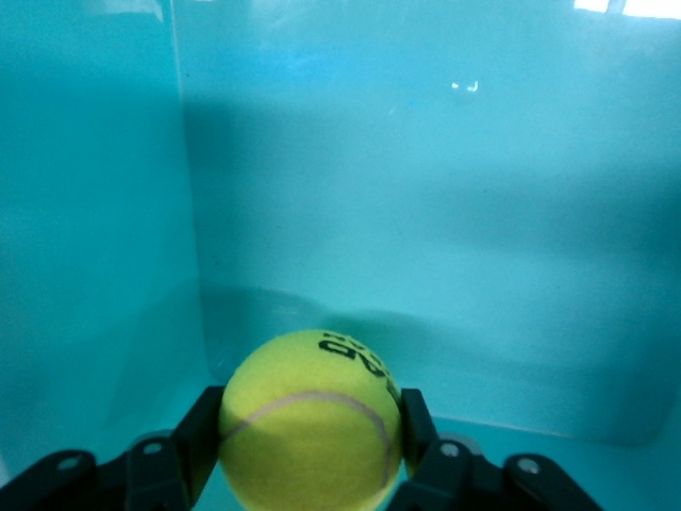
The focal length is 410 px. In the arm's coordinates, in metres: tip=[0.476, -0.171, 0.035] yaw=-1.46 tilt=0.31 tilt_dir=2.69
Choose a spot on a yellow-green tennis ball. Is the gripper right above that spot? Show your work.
Yellow-green tennis ball: pixel (311, 425)
Spot straight below the gripper: (333, 351)
Offset right in the image ≈ 0.007 m (measured in the arm's xy plane; from this camera angle, the point appears left of the landing spot)
Offset up in the image ≈ 0.025 m (measured in the arm's xy plane; from this camera angle, the point appears below the landing spot)
Image right, in the arm's axes = (cos(yaw), sin(yaw)) = (cos(-1.46), sin(-1.46)) = (0.111, -0.994)
Image up, in the arm's axes = (-sin(yaw), cos(yaw)) = (0.994, 0.111)
Move = offset right * image right + offset up * image up = 0.007 * (0.111, -0.994) + 0.025 * (0.994, 0.111) = (0.026, -0.004) m
Target = tip + move = (0.476, -0.171) + (0.026, -0.004) = (0.502, -0.175) m
Length of the move = sqrt(0.026^2 + (-0.004)^2) = 0.026 m
Lined up (within 0.02 m)? 0.026 >= 0.02, so no
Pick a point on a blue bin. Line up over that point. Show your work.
Blue bin: pixel (438, 181)
Spot straight below the gripper: (333, 351)
Offset right in the image ≈ 0.044 m
Offset up in the image ≈ 0.084 m
Image right, in the arm's axes = (cos(yaw), sin(yaw)) = (cos(-1.46), sin(-1.46)) = (0.111, -0.994)
Image up, in the arm's axes = (-sin(yaw), cos(yaw)) = (0.994, 0.111)
Move = offset right * image right + offset up * image up = 0.044 * (0.111, -0.994) + 0.084 * (0.994, 0.111) = (0.088, -0.034) m
Target = tip + move = (0.476, -0.171) + (0.088, -0.034) = (0.564, -0.205) m
Length of the move = sqrt(0.088^2 + (-0.034)^2) = 0.094 m
Lined up already (within 0.02 m)? 0.094 >= 0.02, so no
